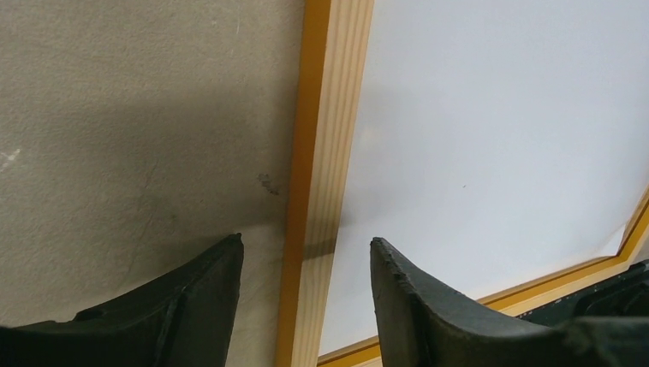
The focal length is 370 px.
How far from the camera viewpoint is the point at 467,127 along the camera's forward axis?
0.180 metres

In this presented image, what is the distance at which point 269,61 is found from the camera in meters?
0.123

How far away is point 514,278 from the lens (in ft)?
0.911

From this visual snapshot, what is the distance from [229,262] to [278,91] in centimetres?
6.1

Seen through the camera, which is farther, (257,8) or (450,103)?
(450,103)

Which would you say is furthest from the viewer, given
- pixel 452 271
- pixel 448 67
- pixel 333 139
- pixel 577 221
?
pixel 577 221

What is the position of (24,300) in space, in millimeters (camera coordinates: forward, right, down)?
(123, -101, 39)

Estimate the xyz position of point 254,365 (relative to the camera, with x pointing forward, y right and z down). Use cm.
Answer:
(19.0, -3.6, 9.4)

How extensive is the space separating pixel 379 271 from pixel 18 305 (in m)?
0.121

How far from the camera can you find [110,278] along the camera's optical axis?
133mm

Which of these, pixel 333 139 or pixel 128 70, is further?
pixel 333 139

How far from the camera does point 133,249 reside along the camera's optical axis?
132 millimetres

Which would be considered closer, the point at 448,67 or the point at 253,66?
the point at 253,66

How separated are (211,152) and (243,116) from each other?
1.7 centimetres

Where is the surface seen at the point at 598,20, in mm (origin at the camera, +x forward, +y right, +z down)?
(188, 143, -85)

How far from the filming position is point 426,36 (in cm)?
14.6

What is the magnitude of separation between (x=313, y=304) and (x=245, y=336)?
4.1 centimetres

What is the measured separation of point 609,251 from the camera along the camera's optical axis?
34.0 centimetres

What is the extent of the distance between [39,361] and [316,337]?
0.469ft

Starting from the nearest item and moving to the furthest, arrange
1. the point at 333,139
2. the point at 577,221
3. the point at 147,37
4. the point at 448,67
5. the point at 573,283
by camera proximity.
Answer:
the point at 147,37
the point at 333,139
the point at 448,67
the point at 577,221
the point at 573,283

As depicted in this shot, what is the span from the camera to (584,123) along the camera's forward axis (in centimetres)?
22.6

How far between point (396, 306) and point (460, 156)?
4.49 inches

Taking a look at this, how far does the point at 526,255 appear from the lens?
0.269 meters
